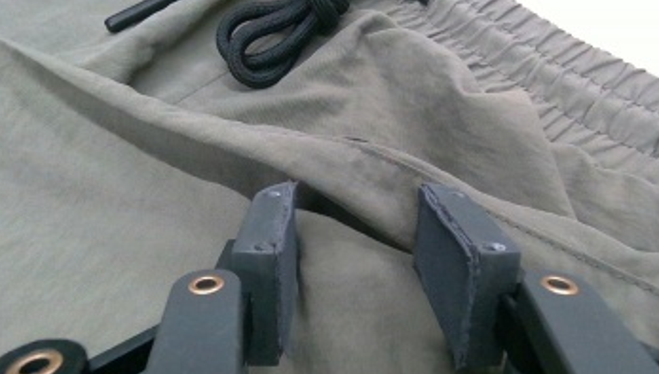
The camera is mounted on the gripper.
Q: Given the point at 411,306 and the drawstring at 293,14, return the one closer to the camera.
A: point at 411,306
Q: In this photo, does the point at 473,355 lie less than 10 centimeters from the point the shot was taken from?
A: yes
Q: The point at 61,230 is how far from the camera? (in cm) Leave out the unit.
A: 14.2
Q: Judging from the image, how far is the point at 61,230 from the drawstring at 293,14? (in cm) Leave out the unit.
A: 12.7
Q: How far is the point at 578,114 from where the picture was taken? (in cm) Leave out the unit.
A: 15.6
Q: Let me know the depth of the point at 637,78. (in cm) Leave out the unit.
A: 16.0
